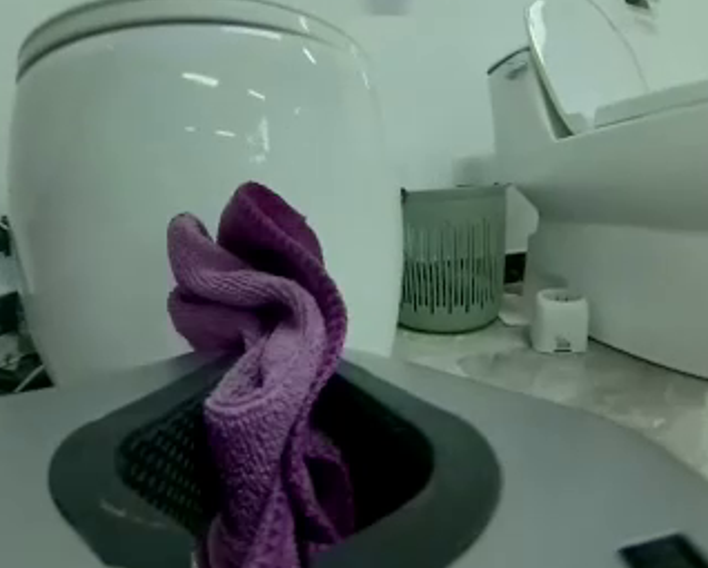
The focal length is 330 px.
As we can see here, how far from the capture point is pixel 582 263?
0.68 m

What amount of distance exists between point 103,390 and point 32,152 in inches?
6.59

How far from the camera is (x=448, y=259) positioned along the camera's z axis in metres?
0.70

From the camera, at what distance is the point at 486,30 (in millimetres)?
879

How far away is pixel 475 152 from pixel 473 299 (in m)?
0.49

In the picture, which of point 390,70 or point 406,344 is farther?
point 390,70

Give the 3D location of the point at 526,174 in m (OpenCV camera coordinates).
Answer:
(0.394, -0.220, 0.714)

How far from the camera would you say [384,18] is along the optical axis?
2.708ft

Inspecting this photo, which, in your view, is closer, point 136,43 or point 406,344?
point 136,43

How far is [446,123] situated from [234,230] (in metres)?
1.00

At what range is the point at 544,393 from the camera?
525 mm

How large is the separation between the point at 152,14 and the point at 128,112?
0.182ft

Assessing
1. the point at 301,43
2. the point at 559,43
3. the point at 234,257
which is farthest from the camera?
the point at 559,43

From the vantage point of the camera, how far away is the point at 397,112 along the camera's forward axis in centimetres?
90.9

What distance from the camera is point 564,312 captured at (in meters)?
0.61

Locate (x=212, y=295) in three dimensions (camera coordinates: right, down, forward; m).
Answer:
(-0.043, 0.005, 0.101)

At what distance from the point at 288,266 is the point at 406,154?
0.94 m

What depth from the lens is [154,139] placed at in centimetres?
13.6

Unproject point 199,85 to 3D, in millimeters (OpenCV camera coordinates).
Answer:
(-76, -96, 135)

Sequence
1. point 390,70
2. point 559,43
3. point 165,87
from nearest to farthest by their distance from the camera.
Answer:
point 165,87
point 559,43
point 390,70

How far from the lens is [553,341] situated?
0.63 m

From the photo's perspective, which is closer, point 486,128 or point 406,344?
point 406,344

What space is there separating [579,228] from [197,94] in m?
0.77
